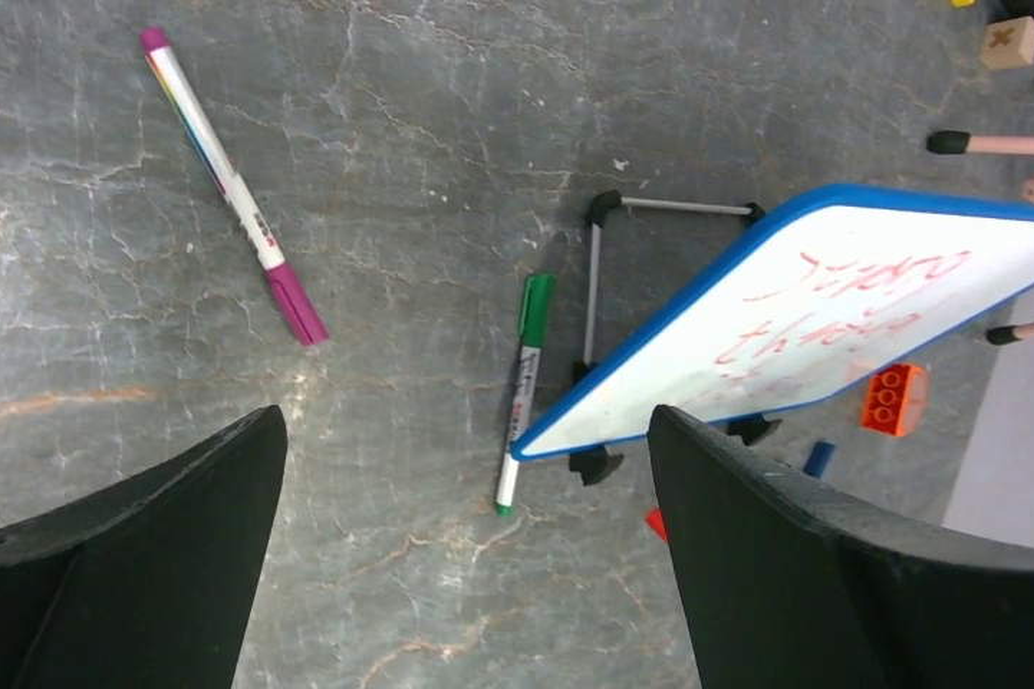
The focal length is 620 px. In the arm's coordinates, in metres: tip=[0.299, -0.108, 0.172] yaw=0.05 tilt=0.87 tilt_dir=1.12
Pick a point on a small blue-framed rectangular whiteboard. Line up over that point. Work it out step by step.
Small blue-framed rectangular whiteboard: at (866, 266)
Where the gripper would land: (303, 344)
Offset right in the picture ~ 0.190 m
Offset up in the picture ~ 0.037 m
Picture right, in the arm's axes = (cos(yaw), sin(yaw)) = (cos(0.05), sin(0.05)) = (0.999, 0.050)
Picture up, in the arm's axes = (-sin(yaw), cos(yaw)) = (-0.050, 0.999)
Move = offset right * picture right + offset up * picture up = 0.190 * (0.999, 0.050) + 0.037 * (-0.050, 0.999) = (0.188, 0.046) m
Target = tip + move = (0.299, -0.108) + (0.188, 0.046) = (0.487, -0.062) m
Distance to move = sqrt(0.188**2 + 0.046**2) = 0.194 m
Lined up before the move (within 0.02 m)? 0.194 >= 0.02, so no
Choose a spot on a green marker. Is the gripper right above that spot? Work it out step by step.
Green marker: at (536, 302)
Where the gripper would land: (303, 344)
Offset right in the picture ~ 0.128 m
Offset up in the picture ~ 0.015 m
Picture right, in the arm's axes = (cos(yaw), sin(yaw)) = (cos(0.05), sin(0.05)) = (0.999, 0.050)
Picture up, in the arm's axes = (-sin(yaw), cos(yaw)) = (-0.050, 0.999)
Move = offset right * picture right + offset up * picture up = 0.128 * (0.999, 0.050) + 0.015 * (-0.050, 0.999) = (0.127, 0.021) m
Target = tip + move = (0.299, -0.108) + (0.127, 0.021) = (0.426, -0.087) m
Distance to move = sqrt(0.127**2 + 0.021**2) = 0.129 m
Lined up (within 0.02 m)? 0.129 >= 0.02, so no
